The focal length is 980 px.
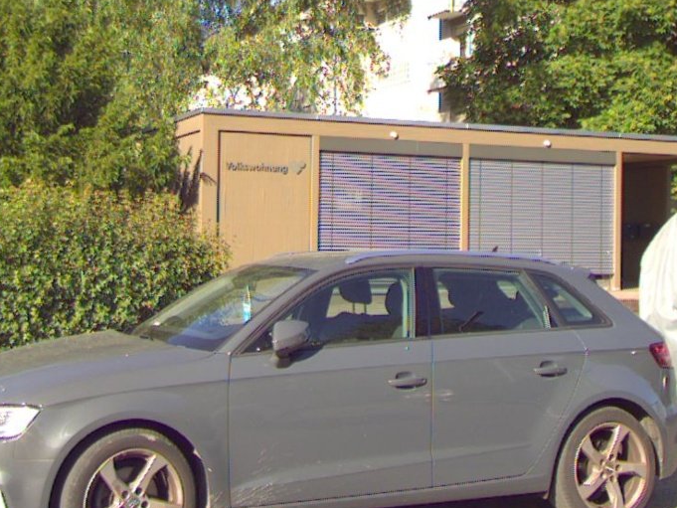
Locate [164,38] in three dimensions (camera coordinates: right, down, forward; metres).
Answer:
(-3.46, -4.12, 19.03)

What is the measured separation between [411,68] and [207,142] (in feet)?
88.6

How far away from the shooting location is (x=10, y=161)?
13336 millimetres

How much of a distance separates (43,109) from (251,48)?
230 inches

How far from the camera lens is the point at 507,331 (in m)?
5.27

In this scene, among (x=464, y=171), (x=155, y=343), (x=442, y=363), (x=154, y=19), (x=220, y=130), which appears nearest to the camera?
(x=155, y=343)

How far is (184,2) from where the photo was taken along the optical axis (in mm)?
20029

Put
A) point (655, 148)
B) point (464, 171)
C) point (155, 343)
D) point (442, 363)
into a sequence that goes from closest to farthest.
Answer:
1. point (155, 343)
2. point (442, 363)
3. point (464, 171)
4. point (655, 148)

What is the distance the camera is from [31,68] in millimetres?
13727

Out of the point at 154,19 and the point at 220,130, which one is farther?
the point at 154,19

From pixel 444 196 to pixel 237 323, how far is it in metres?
12.4

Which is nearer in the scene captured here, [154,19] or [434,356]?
[434,356]

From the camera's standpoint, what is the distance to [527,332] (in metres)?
5.30

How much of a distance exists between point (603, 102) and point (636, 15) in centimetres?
215

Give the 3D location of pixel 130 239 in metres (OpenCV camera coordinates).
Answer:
(-1.98, -0.13, 9.11)

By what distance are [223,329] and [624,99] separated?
70.8 feet

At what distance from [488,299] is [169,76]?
14.4m

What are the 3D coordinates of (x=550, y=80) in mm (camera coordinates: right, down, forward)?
(5193, -4210, 25319)

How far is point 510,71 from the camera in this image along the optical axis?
88.3 feet

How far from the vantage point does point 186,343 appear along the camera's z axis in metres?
4.56

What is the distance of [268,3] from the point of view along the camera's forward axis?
21171 mm

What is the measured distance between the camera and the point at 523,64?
82.7 feet

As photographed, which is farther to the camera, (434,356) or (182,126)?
(182,126)
